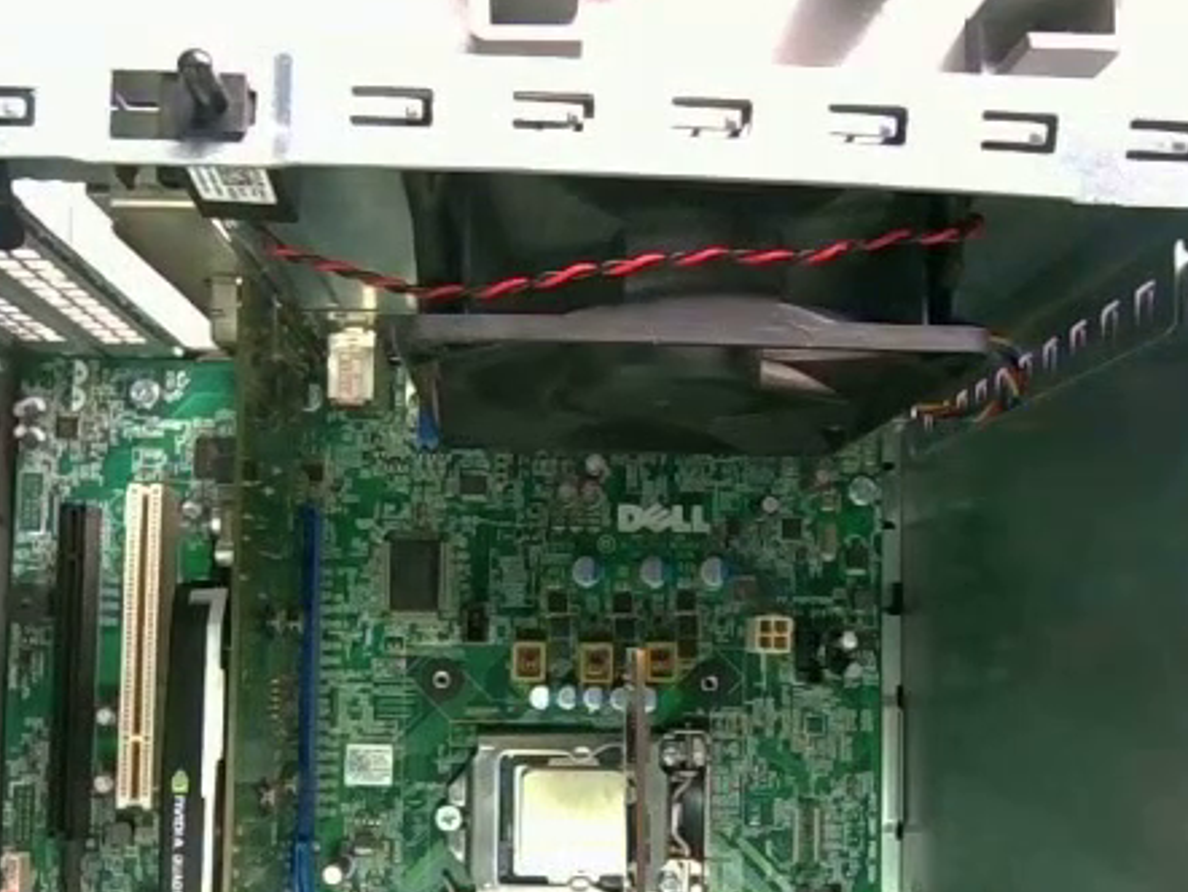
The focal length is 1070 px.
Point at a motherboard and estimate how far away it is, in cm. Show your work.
Pixel: (323, 689)
Edge pixels: (6, 758), (877, 751)
Apparent size = sqrt((877 - 6)^2 + (758 - 751)^2) = 871 px
Actual size: about 24.2 cm
Depth = focal length * actual size / apparent size = 1070 * 24.2 / 871 = 29.7 cm
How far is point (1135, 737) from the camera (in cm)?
19.1
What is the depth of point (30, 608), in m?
0.287
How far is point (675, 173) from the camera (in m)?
0.147
